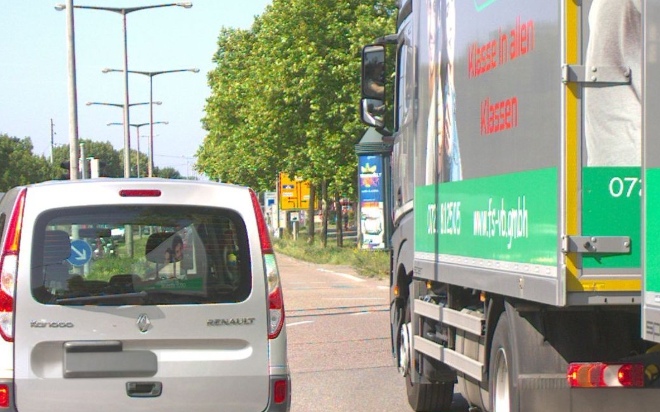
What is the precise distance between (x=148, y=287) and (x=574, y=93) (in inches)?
123

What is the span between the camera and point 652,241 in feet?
33.3

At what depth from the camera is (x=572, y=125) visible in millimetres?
10213

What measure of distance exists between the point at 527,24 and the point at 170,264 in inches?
101

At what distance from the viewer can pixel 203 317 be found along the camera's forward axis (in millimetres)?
11687

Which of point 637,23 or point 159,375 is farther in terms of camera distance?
point 159,375

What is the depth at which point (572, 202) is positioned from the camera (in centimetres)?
1017

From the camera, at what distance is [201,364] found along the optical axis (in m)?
11.6

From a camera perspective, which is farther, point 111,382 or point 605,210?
point 111,382

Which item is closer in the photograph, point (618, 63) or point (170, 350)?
point (618, 63)

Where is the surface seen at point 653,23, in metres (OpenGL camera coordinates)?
(1.48, 0.83, -10.16)

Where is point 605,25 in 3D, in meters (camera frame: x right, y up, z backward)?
(1.26, 0.82, -10.10)

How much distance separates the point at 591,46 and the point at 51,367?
3471 mm

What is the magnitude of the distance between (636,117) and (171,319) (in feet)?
9.43

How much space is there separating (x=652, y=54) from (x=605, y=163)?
1.79 ft

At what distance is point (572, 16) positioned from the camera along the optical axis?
1010 cm

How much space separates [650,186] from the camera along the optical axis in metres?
10.2

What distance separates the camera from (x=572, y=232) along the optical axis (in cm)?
1019

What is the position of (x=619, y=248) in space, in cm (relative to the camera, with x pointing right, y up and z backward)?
(133, -19, -1016)

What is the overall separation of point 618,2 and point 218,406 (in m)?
3.15

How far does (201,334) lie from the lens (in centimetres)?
1169
